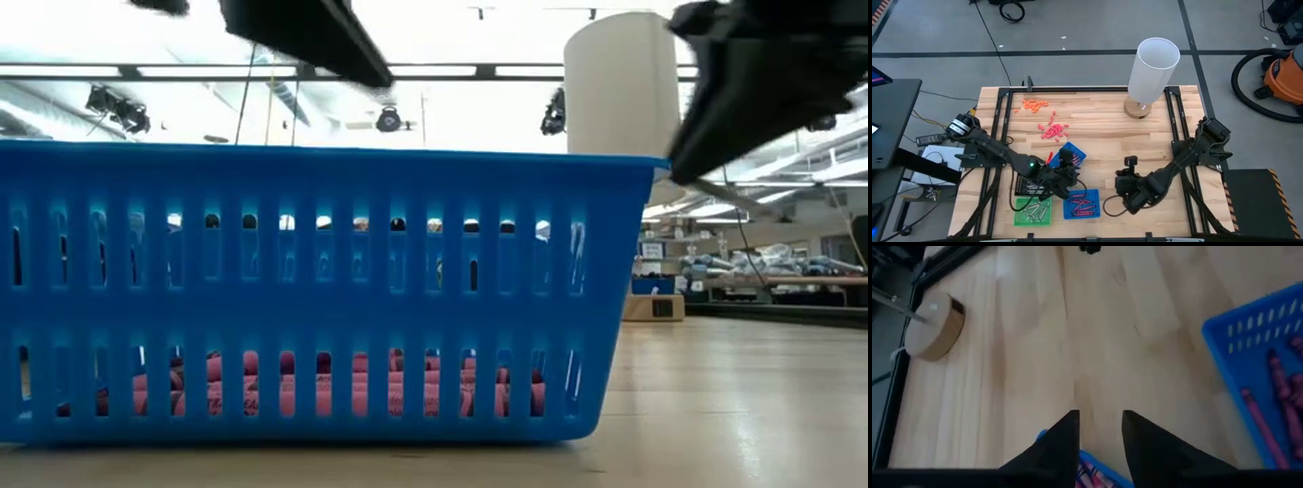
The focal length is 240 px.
From the end effector fingertips to the blue tray located at (x=1237, y=334) it is 15.0 cm.
